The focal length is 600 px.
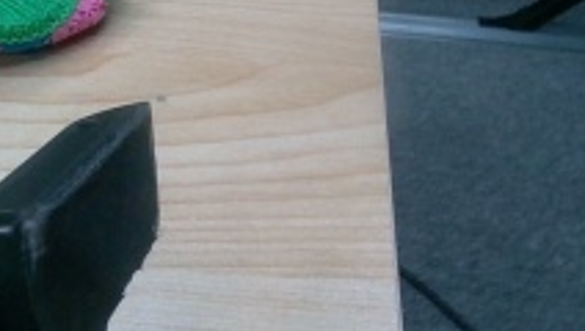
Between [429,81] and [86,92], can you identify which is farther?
[429,81]

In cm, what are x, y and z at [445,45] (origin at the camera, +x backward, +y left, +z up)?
(-125.4, -33.0, 25.8)

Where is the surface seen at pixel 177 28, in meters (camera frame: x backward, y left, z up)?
(-0.225, 0.043, 0.052)

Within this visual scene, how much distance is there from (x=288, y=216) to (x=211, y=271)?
0.026m

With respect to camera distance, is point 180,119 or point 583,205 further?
point 583,205

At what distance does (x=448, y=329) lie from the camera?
0.791 meters

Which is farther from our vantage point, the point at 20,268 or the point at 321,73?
the point at 321,73

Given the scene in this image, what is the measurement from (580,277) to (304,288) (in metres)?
0.822

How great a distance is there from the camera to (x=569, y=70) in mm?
1202

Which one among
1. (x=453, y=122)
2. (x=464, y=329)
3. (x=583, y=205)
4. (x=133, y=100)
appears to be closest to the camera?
(x=133, y=100)

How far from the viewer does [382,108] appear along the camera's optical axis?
0.197m

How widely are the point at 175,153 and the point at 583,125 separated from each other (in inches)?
42.37

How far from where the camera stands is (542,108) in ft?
3.660

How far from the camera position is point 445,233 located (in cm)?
90.6

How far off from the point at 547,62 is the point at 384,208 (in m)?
1.194

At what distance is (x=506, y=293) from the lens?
0.833 metres

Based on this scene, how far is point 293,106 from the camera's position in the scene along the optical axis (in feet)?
0.645

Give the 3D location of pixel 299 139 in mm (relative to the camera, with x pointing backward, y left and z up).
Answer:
(-186, -2, 8)

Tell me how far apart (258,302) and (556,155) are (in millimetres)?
996

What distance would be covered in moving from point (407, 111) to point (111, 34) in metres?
0.926

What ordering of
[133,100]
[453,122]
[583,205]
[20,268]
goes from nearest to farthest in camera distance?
[20,268]
[133,100]
[583,205]
[453,122]

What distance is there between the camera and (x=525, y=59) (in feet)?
4.033

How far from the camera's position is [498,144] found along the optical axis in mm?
1044
